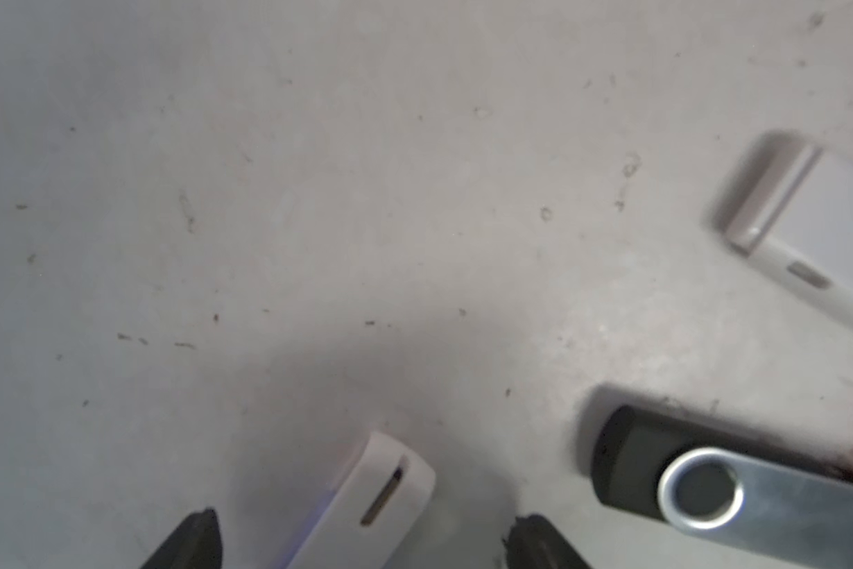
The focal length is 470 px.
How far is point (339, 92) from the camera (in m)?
0.088
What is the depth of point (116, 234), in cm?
9.6
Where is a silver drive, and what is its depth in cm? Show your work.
Pixel: (827, 523)
Edges: (768, 555), (791, 468)
Span in pixels = √((791 - 768)² + (555 - 468)²) = 90 px
True span ≈ 1.7 cm
Distance = focal length · true span / span in pixels = 470 · 1.7 / 90 = 8.9 cm
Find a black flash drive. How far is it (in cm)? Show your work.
Pixel: (739, 492)
Edges: (732, 546), (761, 442)
Span in pixels = √((761 - 732)² + (546 - 442)²) = 108 px
True span ≈ 1.9 cm
Distance = focal length · true span / span in pixels = 470 · 1.9 / 108 = 8.3 cm
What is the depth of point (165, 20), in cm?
8.8
